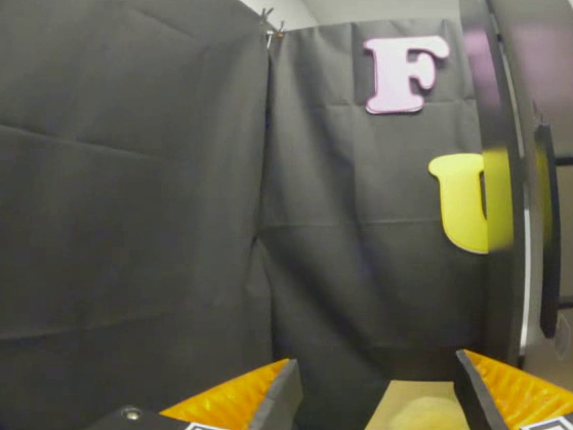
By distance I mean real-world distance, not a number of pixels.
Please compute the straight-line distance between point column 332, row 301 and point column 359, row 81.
771 millimetres
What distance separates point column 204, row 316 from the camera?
825 millimetres
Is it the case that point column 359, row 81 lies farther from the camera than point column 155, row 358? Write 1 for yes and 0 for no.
1
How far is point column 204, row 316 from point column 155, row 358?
199 millimetres
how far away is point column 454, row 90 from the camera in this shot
830 millimetres
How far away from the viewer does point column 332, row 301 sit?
911 millimetres
